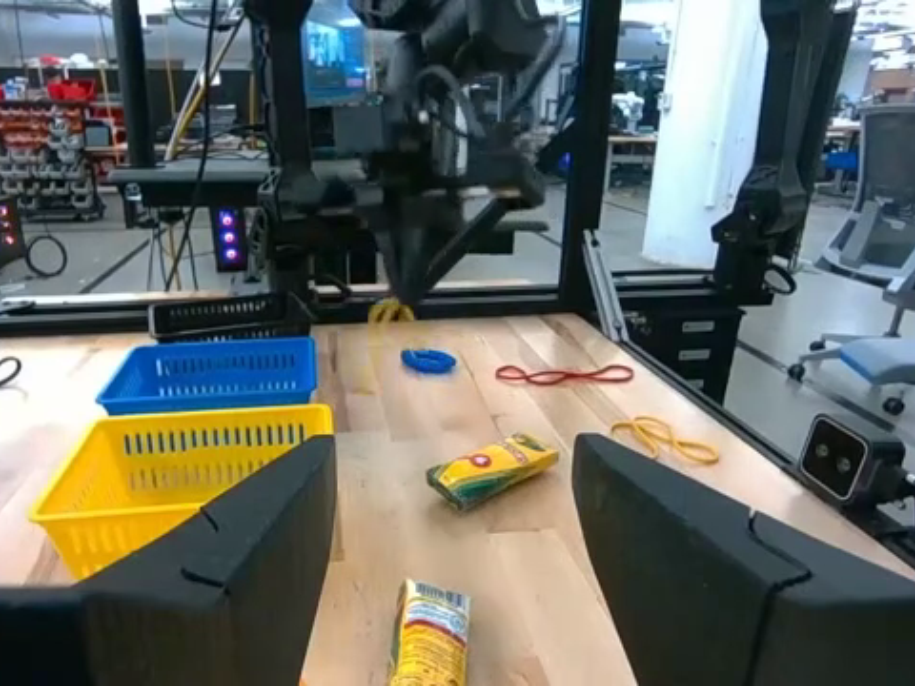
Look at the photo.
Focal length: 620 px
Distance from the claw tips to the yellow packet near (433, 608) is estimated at 0.205 metres.
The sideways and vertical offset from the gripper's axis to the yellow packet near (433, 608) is 0.003 metres right and 0.156 metres down.
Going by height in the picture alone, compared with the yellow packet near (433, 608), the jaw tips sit higher.
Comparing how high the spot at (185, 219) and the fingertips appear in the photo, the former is higher.
